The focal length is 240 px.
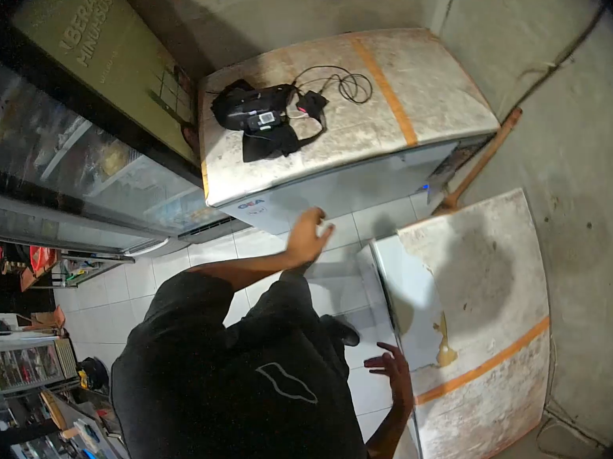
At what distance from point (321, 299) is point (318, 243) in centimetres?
98.0

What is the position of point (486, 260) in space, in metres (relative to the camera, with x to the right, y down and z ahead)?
(0.555, 0.093, 0.590)

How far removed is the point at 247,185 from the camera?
29.01 inches

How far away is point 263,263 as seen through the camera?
0.485m

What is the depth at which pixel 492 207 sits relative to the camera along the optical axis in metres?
0.607

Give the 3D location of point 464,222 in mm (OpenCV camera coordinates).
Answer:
(473, -23, 615)

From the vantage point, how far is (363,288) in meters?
1.459

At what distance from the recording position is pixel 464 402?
1.723 ft

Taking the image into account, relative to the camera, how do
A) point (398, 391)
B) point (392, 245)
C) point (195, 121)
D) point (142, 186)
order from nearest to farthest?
point (398, 391) < point (392, 245) < point (195, 121) < point (142, 186)

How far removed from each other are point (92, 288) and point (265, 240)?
212.6cm

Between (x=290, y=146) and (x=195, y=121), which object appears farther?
(x=195, y=121)

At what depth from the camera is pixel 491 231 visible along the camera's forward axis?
0.598 m

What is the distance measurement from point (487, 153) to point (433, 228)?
57.1cm

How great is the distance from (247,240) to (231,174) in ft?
2.789

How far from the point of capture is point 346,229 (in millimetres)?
1491

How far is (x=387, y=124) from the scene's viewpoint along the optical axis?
2.242 feet

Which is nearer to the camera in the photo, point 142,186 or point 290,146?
point 290,146

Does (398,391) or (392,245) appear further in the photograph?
(392,245)

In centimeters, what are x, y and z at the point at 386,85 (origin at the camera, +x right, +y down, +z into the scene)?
(27.5, -50.8, 70.5)

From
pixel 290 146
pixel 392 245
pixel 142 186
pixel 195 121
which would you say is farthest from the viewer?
pixel 142 186

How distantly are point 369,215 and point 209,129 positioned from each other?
109.2 centimetres

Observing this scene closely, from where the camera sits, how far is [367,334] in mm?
1443

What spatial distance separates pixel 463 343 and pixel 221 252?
143.6 centimetres
